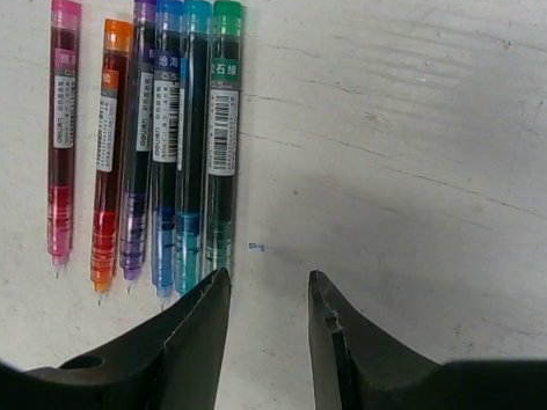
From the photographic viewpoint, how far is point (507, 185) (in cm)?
13.6

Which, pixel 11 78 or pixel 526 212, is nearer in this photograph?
pixel 526 212

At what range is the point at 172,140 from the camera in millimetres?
173

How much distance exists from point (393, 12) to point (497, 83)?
0.125 ft

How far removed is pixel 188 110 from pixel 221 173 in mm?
25

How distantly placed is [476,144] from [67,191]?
169 millimetres

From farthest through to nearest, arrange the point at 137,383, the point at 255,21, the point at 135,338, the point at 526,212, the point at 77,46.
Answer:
the point at 77,46 > the point at 255,21 > the point at 526,212 > the point at 135,338 > the point at 137,383

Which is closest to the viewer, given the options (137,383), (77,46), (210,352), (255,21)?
(137,383)

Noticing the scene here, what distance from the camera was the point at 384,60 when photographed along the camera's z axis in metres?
0.14

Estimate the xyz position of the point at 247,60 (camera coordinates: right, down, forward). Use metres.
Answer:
(-0.009, -0.051, 0.164)

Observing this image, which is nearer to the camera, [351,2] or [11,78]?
[351,2]

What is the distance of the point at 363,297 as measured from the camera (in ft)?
0.53

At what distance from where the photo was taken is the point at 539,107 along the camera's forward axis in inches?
5.07

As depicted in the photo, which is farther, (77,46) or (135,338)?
(77,46)

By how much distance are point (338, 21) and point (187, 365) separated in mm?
115

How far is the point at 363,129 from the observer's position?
151 mm

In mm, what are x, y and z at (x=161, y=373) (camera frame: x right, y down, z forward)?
(-18, 27, 72)

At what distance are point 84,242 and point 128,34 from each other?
96mm

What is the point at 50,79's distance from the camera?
192 mm

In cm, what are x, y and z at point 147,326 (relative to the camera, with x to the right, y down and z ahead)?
(-2.7, 2.6, 9.7)

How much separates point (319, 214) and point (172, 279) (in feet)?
0.23

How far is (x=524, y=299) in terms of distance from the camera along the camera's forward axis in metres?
0.14

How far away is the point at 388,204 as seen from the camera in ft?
0.50
